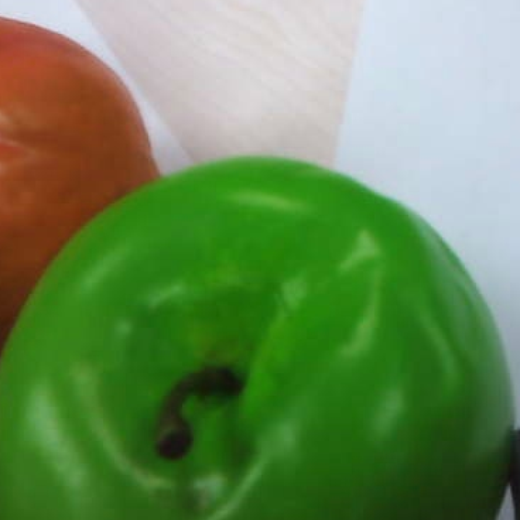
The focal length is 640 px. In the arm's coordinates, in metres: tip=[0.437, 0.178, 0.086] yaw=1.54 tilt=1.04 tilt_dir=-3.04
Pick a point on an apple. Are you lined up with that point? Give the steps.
Apple: at (250, 348)
Spot straight below the gripper: (254, 440)
Offset right in the picture ≈ 0.004 m
Offset up in the picture ≈ 0.009 m
Picture right, in the arm's axes = (cos(yaw), sin(yaw)) = (cos(1.54), sin(1.54)) = (0.031, 1.000)
Picture up, in the arm's axes = (-sin(yaw), cos(yaw)) = (-1.000, 0.031)
Move = offset right × picture right + offset up × picture up = 0.004 × (0.031, 1.000) + 0.009 × (-1.000, 0.031) = (-0.009, 0.004) m
Target = tip + move = (0.437, 0.178) + (-0.009, 0.004) = (0.428, 0.182) m
Length of the move = √((-0.009)² + 0.004²) = 0.010 m
Lined up (within 0.02 m)? 0.010 < 0.02, so yes
